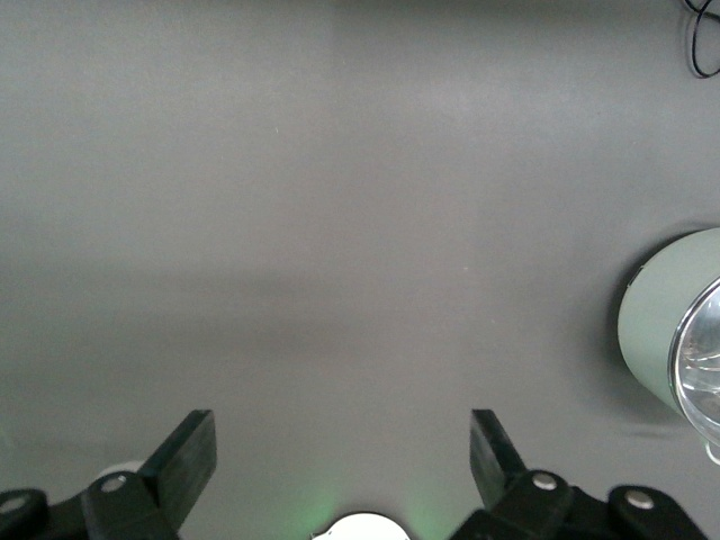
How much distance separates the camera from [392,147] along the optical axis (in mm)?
555

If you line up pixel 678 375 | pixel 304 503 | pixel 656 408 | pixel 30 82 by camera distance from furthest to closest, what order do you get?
1. pixel 304 503
2. pixel 656 408
3. pixel 30 82
4. pixel 678 375

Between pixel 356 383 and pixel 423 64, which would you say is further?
pixel 356 383

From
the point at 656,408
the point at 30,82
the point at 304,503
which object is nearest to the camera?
the point at 30,82

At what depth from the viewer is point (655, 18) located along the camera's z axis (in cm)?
50.5

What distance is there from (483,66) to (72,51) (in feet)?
1.683

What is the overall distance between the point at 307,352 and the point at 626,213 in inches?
18.48

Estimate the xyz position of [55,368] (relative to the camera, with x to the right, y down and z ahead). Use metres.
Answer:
(-0.469, 0.148, 0.657)

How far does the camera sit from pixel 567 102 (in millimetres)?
532

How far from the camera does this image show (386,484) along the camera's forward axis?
682 mm

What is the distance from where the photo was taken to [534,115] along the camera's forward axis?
1.765 feet

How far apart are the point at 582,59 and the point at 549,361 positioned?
15.64 inches

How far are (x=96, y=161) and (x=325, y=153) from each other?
0.309 meters

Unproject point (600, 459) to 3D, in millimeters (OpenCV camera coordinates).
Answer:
(360, 285, 654)

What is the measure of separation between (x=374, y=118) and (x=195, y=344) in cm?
40.7

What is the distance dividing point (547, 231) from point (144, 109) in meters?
0.547

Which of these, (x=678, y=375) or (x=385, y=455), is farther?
(x=385, y=455)

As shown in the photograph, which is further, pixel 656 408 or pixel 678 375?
pixel 656 408

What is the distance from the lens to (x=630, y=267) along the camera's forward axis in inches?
22.81

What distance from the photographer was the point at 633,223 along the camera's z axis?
1.853 ft

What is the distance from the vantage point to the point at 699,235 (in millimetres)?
540

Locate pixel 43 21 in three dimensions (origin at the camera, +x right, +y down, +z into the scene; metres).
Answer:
(-0.396, -0.310, 0.536)

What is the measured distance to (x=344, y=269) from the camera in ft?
1.961
